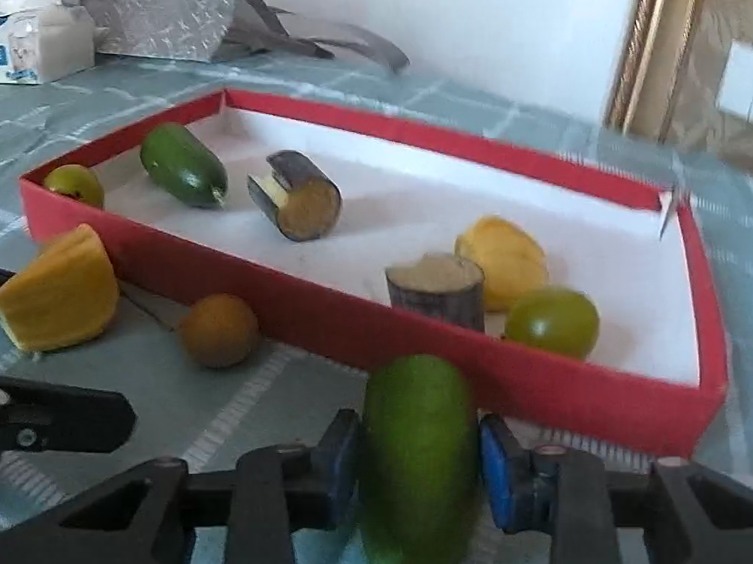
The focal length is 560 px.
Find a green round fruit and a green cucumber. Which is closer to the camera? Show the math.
Green round fruit: at (554, 319), depth ≈ 19.4 cm
Green cucumber: at (179, 164), depth ≈ 26.2 cm
Comparison: 19.4 < 26.2
Closer: green round fruit
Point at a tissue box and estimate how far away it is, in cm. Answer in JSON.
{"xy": [49, 42], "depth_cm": 44.5}
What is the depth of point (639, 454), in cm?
18.1
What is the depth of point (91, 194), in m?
0.23
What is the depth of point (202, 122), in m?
0.35
